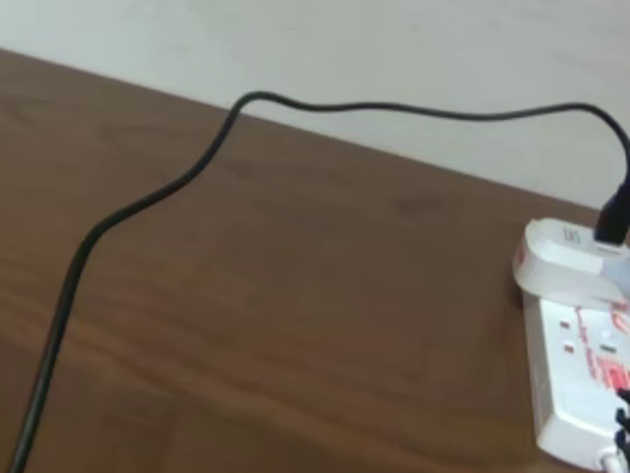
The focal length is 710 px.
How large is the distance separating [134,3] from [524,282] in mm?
400

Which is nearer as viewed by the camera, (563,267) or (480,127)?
(563,267)

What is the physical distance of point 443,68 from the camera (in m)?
0.59

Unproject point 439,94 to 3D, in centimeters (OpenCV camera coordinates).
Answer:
(10.3, -12.0, 60.4)

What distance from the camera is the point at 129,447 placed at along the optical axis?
0.30 metres

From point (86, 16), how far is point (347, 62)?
23.8cm

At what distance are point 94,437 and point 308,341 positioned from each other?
0.13 meters

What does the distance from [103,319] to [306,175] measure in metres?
0.23

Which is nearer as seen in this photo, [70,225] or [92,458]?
[92,458]

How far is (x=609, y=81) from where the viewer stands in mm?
575

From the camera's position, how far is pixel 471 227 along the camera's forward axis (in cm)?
53.9

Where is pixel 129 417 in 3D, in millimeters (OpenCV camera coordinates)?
(-84, 81, 315)

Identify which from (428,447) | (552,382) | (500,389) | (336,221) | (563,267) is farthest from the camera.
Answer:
(336,221)

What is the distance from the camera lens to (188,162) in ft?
1.74

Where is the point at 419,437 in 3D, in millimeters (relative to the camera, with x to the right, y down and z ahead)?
(49, 95, 346)

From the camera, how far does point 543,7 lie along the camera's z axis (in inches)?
21.95

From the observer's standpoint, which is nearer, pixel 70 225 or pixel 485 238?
pixel 70 225

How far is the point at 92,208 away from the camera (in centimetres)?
45.0

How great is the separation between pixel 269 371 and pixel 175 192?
0.18m

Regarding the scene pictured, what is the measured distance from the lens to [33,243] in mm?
407

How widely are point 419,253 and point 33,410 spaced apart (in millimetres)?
275

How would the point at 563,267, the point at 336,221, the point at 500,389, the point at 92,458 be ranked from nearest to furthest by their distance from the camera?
the point at 92,458, the point at 500,389, the point at 563,267, the point at 336,221

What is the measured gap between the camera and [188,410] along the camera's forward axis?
1.068 feet
